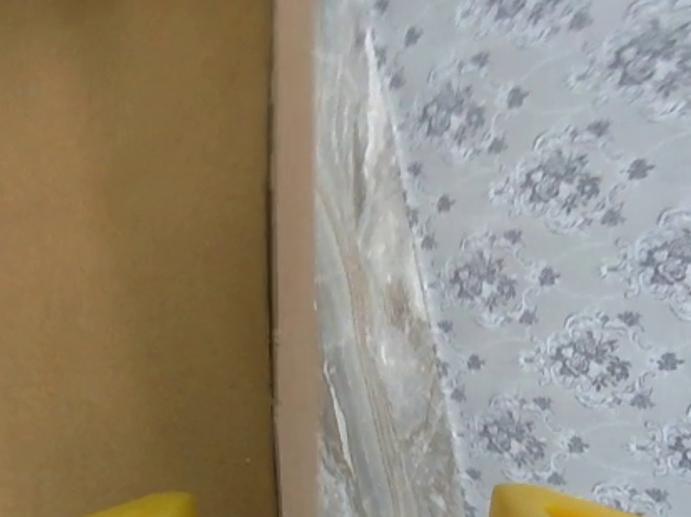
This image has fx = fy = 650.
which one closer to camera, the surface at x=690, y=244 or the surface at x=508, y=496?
The surface at x=508, y=496
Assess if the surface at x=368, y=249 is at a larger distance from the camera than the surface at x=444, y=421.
No
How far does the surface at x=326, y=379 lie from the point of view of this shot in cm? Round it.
Around 37 cm
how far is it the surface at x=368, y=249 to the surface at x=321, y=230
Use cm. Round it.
Around 4 cm
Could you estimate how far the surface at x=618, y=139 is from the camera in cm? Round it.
Around 38 cm
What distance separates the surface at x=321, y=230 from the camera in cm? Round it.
Around 38 cm
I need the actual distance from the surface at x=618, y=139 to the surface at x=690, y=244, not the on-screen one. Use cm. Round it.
Around 7 cm
